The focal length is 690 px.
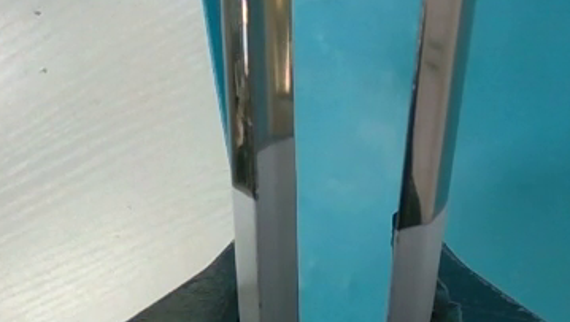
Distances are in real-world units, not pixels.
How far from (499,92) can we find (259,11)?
5.58 inches

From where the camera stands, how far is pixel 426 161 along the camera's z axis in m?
0.078

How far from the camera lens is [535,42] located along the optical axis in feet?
0.623

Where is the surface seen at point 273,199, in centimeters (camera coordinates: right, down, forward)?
(-0.1, 0.4, 8.1)

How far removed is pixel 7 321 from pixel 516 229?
21.5 cm

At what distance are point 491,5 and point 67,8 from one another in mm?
142

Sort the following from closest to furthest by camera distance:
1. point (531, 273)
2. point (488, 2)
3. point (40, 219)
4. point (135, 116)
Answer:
point (488, 2)
point (531, 273)
point (135, 116)
point (40, 219)

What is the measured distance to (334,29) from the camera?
0.686 ft

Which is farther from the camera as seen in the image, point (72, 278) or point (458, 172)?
point (72, 278)

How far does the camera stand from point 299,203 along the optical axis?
233mm

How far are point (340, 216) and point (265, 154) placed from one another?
0.154 m

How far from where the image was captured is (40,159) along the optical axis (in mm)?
266

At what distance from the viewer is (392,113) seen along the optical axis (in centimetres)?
21.2

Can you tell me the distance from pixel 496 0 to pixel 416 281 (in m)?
0.131

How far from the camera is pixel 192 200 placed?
25.0cm

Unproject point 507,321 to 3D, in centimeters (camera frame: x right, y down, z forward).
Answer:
(2.8, 2.0, 8.5)

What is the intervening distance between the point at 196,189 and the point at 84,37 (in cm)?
6.5

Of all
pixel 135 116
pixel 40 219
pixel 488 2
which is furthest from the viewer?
pixel 40 219

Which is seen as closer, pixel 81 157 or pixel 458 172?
pixel 458 172

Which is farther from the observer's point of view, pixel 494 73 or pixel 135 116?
pixel 135 116

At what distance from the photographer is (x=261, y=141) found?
0.254 ft

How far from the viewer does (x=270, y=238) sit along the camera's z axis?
0.083 m

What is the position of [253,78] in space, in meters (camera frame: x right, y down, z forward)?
(-0.003, -0.009, 0.075)
